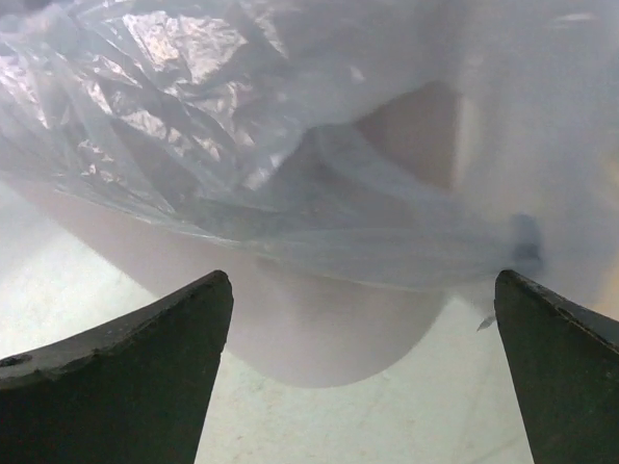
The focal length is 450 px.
the spot at (x=338, y=331) distance to camera	34cm
sensor-to-spot at (x=490, y=177) distance	33cm
farther target (the spot at (x=602, y=50), the spot at (x=183, y=412))	the spot at (x=602, y=50)
Euclidean distance the spot at (x=205, y=337) to the spot at (x=602, y=50)	35cm
the spot at (x=106, y=263) depth	46cm
camera-to-spot at (x=205, y=337) distance	13cm
estimated depth of the spot at (x=260, y=420)	32cm
